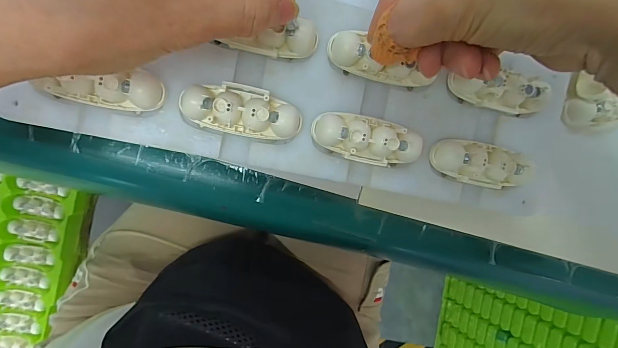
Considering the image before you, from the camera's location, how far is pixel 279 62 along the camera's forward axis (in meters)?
0.196

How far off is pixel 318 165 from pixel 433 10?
99 mm

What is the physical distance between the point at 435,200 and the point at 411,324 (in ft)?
3.574

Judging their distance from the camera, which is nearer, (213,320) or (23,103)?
(23,103)

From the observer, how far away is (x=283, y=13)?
15.5 cm

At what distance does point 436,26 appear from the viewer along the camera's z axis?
0.143 metres

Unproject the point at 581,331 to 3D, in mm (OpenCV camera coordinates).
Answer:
(610, 354, 792)

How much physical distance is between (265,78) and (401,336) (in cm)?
117.0

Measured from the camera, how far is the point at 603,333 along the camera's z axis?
75.6 cm

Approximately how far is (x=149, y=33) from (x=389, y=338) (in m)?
1.211

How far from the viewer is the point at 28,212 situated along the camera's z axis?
1.471 feet

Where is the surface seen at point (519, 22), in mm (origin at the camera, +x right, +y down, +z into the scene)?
(74, -53, 124)

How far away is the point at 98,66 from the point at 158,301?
0.701 ft

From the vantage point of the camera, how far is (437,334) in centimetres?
117.7

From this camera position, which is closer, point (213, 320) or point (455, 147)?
point (455, 147)

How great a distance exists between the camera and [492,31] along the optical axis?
13.2 centimetres

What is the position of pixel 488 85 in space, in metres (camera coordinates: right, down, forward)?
(0.103, -0.051, 0.202)

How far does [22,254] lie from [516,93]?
0.564 m

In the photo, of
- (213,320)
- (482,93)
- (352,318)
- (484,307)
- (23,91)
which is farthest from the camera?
(484,307)

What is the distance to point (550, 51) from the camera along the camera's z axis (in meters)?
0.131

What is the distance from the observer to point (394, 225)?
9.24 inches

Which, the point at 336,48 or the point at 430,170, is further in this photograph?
the point at 430,170

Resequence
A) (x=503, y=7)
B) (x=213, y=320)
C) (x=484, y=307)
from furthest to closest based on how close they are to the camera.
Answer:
(x=484, y=307), (x=213, y=320), (x=503, y=7)
